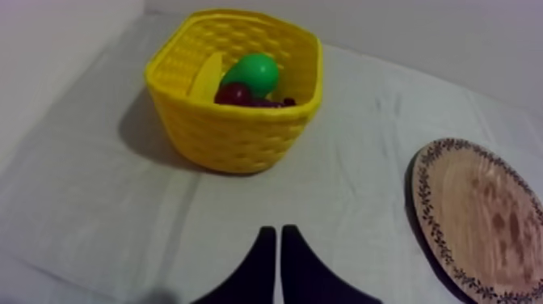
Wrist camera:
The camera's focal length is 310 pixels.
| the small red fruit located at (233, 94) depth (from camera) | 0.376 m |
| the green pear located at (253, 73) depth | 0.408 m |
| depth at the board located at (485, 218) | 0.350 m |
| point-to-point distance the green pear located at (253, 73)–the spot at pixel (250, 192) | 0.162 m |
